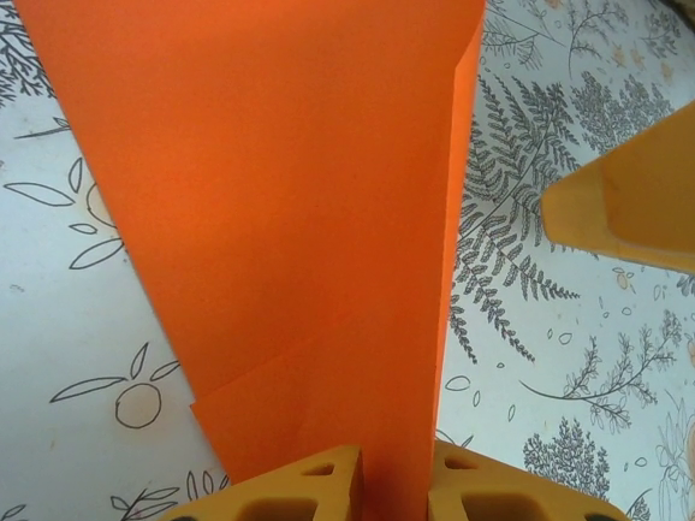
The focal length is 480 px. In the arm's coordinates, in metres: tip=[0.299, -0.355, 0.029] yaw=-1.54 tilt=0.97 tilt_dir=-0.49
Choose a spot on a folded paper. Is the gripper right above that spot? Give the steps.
Folded paper: pixel (290, 217)
Spot straight below the gripper: (389, 465)
Error right in the picture ≈ -0.019 m
Error up in the picture ≈ 0.056 m
Picture right, in the arm's axes = (cos(yaw), sin(yaw)) = (cos(-1.54), sin(-1.54)) = (0.031, -1.000)
Picture up, in the arm's axes = (-sin(yaw), cos(yaw)) = (1.000, 0.031)
Move = error right * picture right + error up * picture up = -0.019 * (0.031, -1.000) + 0.056 * (1.000, 0.031) = (0.055, 0.021) m
Goal = tip + move = (0.299, -0.355) + (0.055, 0.021) = (0.354, -0.334) m
Distance to move = sqrt(0.055^2 + 0.021^2) = 0.059 m
Lined up (within 0.02 m)? 0.059 >= 0.02, so no
